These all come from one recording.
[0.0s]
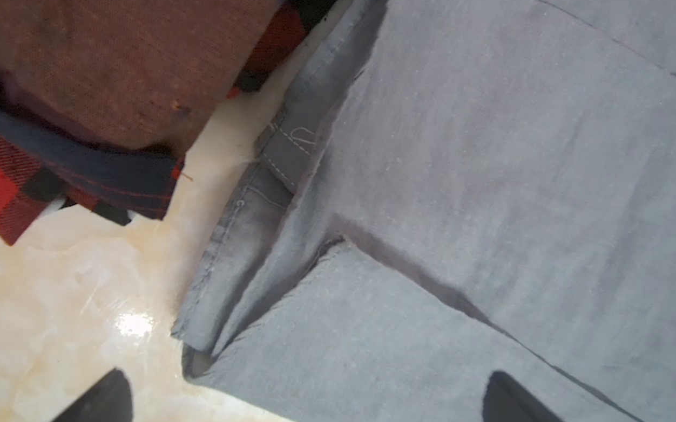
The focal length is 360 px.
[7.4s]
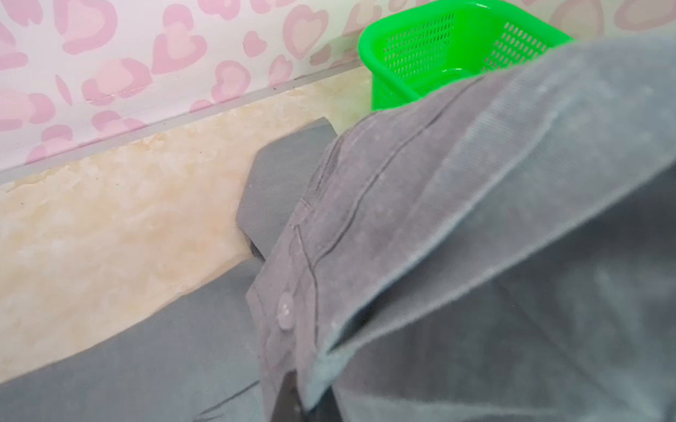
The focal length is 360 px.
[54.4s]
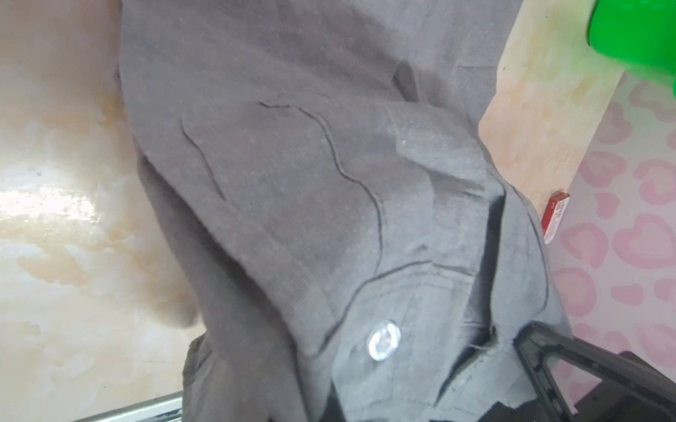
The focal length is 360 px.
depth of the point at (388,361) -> 0.135 m
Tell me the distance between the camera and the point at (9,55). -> 0.114 m
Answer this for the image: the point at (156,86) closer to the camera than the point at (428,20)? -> yes
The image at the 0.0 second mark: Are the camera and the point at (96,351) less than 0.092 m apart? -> no
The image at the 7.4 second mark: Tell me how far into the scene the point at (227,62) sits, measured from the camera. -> 0.452 m
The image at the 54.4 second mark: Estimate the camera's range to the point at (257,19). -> 0.157 m
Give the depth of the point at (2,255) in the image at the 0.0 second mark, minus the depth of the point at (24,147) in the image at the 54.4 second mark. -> 0.029 m
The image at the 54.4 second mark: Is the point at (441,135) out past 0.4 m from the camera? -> no
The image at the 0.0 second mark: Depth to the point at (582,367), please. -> 0.226 m
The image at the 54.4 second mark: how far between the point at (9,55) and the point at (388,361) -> 0.169 m
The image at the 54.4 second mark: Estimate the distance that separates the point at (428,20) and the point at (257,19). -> 0.121 m
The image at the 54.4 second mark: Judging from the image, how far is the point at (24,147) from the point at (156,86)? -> 0.057 m
